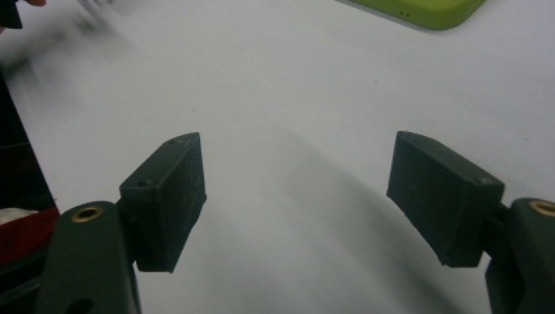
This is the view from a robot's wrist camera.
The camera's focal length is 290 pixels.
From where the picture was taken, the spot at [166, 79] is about 8.7 inches away.
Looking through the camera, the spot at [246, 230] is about 5.6 inches away.
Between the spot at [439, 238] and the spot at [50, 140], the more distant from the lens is the spot at [50, 140].
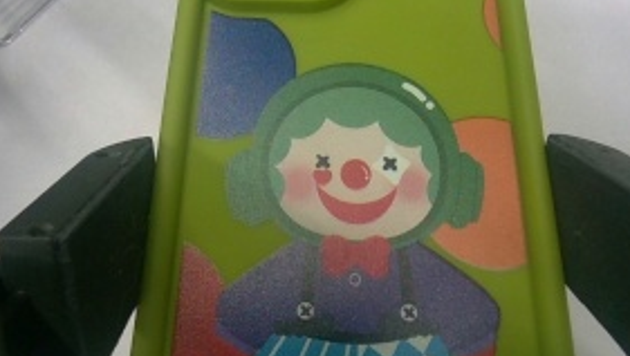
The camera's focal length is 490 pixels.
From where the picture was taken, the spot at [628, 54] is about 6.4 inches away.
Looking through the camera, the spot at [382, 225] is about 3.2 inches away.
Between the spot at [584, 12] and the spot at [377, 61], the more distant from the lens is the spot at [584, 12].
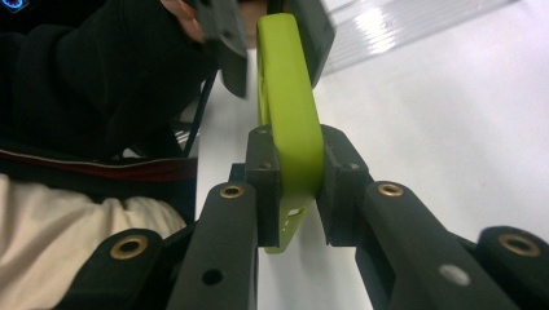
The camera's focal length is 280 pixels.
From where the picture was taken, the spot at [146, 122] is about 13.0 inches away.
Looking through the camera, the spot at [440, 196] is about 8.3 inches away.
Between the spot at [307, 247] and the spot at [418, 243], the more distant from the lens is the spot at [307, 247].
